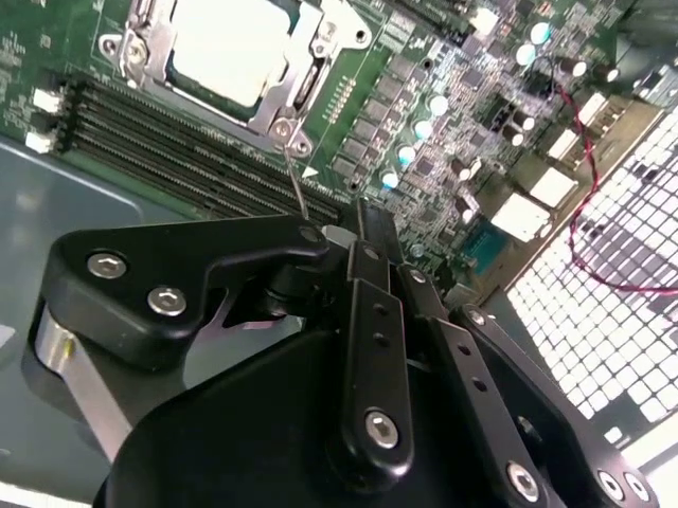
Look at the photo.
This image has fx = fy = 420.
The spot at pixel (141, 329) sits 68 mm from the camera.
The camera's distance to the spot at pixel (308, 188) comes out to 217 mm.
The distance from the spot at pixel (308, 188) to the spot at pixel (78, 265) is 153 mm.
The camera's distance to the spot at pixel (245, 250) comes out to 96 mm.
